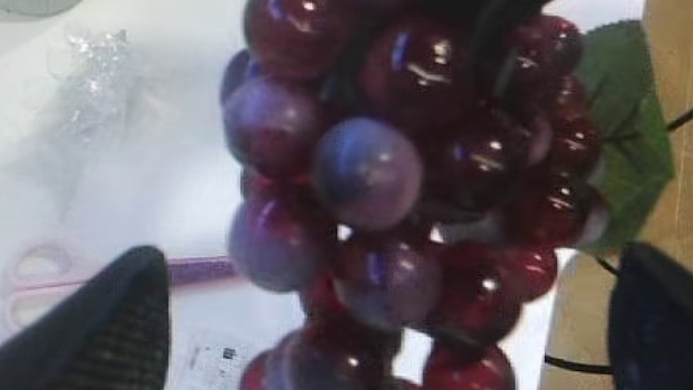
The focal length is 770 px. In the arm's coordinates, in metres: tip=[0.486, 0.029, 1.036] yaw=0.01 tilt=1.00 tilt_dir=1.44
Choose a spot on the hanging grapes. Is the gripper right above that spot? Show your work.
Hanging grapes: at (376, 184)
Going straight down, the gripper lands at: (386, 305)
Gap right in the image ~ -0.005 m
Gap up in the image ~ 0.012 m
Image right, in the arm's axes = (cos(yaw), sin(yaw)) = (cos(0.01), sin(0.01)) = (1.000, 0.010)
Image up, in the arm's axes = (-sin(yaw), cos(yaw)) = (-0.010, 1.000)
Move = gap right * image right + gap up * image up = -0.005 * (1.000, 0.010) + 0.012 * (-0.010, 1.000) = (-0.005, 0.012) m
Target = tip + move = (0.486, 0.029) + (-0.005, 0.012) = (0.481, 0.041) m
Length of the move = sqrt((-0.005)**2 + 0.012**2) = 0.013 m
Lined up (within 0.02 m)? 0.013 < 0.02, so yes
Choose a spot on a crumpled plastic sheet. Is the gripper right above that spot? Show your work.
Crumpled plastic sheet: at (97, 66)
Going straight down, the gripper lands at: (386, 305)
Gap right in the image ~ -0.118 m
Gap up in the image ~ 0.240 m
Image right, in the arm's axes = (cos(yaw), sin(yaw)) = (cos(0.01), sin(0.01)) = (1.000, 0.010)
Image up, in the arm's axes = (-sin(yaw), cos(yaw)) = (-0.010, 1.000)
Move = gap right * image right + gap up * image up = -0.118 * (1.000, 0.010) + 0.240 * (-0.010, 1.000) = (-0.120, 0.239) m
Target = tip + move = (0.486, 0.029) + (-0.120, 0.239) = (0.366, 0.268) m
Length of the move = sqrt((-0.120)**2 + 0.239**2) = 0.267 m
Lined up (within 0.02 m)? 0.267 >= 0.02, so no
